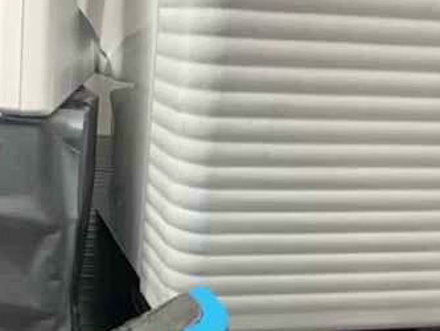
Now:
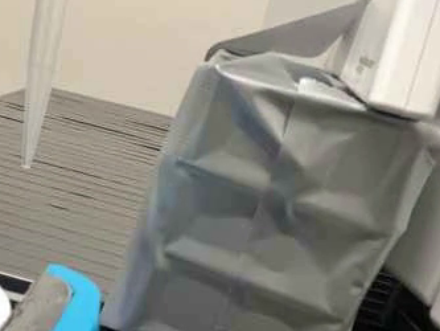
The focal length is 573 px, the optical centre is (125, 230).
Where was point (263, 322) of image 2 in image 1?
out of view
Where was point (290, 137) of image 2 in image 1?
out of view
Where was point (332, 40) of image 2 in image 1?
hidden
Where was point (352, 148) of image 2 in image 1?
[4, 152]
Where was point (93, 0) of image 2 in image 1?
out of view
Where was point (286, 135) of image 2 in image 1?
out of view
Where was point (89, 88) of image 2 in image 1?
out of view
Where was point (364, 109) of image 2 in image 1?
out of view
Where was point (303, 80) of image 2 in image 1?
out of view
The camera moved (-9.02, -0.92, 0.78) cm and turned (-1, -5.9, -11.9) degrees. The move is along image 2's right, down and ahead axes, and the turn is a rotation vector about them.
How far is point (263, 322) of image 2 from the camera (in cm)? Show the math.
In image 1: out of view, so can't triangulate
Estimated depth ≈ 22.2 cm
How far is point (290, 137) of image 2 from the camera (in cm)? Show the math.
In image 1: out of view, so can't triangulate
Estimated depth ≈ 19.5 cm
